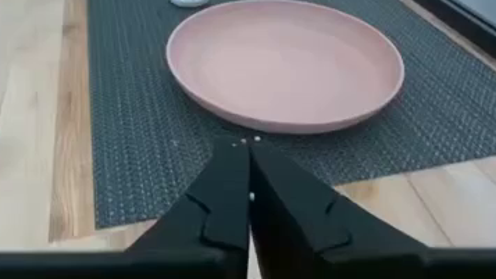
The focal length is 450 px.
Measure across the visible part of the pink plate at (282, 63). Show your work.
Actual size ≈ 18.7 cm
Opposite edges: (169, 59), (403, 73)
Size in the image = √((403 - 169)² + (73 - 59)²) = 234 px
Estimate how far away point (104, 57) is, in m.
0.422
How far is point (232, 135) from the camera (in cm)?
33.4
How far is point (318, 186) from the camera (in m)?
0.079
